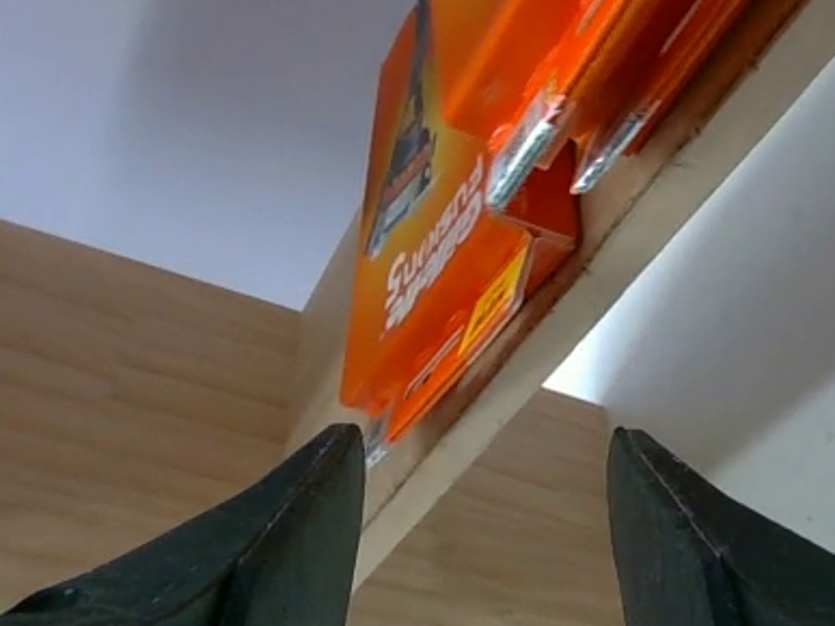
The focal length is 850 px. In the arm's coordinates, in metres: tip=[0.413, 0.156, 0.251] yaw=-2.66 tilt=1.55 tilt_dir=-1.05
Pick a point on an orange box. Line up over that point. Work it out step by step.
Orange box: pixel (445, 266)
Where the gripper would land: right of the image
Gap right in the image ≈ -0.035 m
Gap up in the image ≈ 0.071 m
Image right, in the arm's axes = (cos(yaw), sin(yaw)) = (cos(-2.66), sin(-2.66)) = (-0.886, -0.463)
Image up, in the arm's axes = (-sin(yaw), cos(yaw)) = (0.463, -0.886)
Move = gap right × image right + gap up × image up = -0.035 × (-0.886, -0.463) + 0.071 × (0.463, -0.886) = (0.064, -0.047) m
Goal = tip + move = (0.413, 0.156) + (0.064, -0.047) = (0.477, 0.109) m
Length of the move = √(0.064² + (-0.047)²) = 0.079 m
Lined up before moving (within 0.02 m)? 0.079 ≥ 0.02, so no
